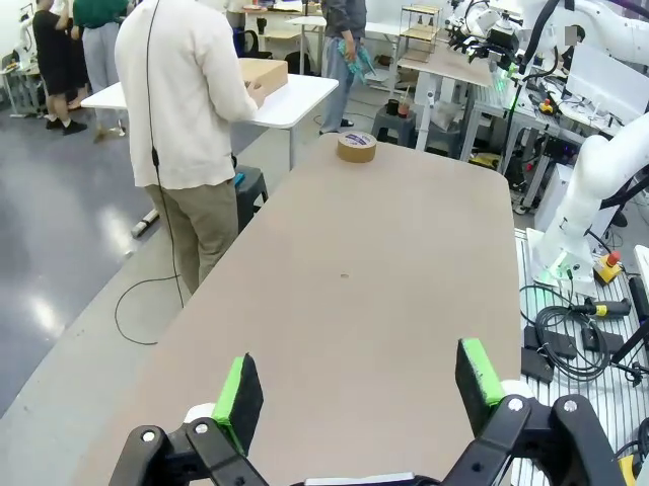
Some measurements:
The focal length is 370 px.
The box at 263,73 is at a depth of 51.6 in.
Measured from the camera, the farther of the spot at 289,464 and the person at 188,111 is the person at 188,111.
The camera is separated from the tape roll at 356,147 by 38.5 in.
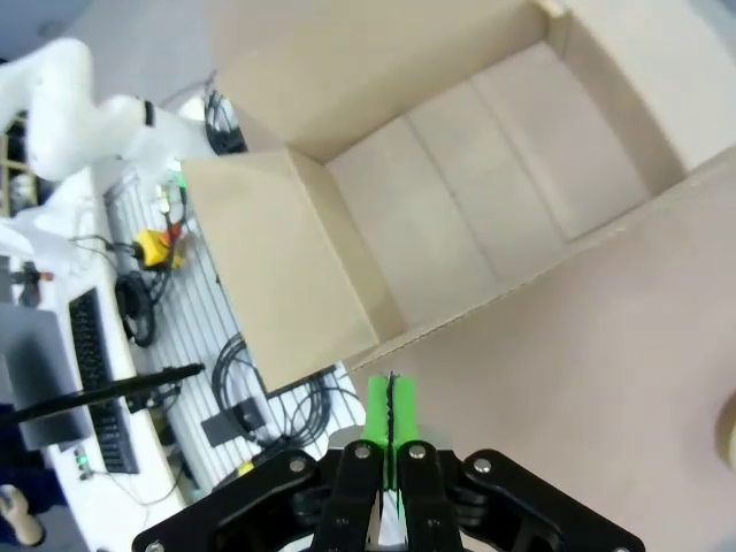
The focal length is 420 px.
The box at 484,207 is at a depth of 18.5 in.
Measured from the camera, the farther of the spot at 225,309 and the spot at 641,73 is the spot at 225,309.
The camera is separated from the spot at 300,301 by 15.1 in.
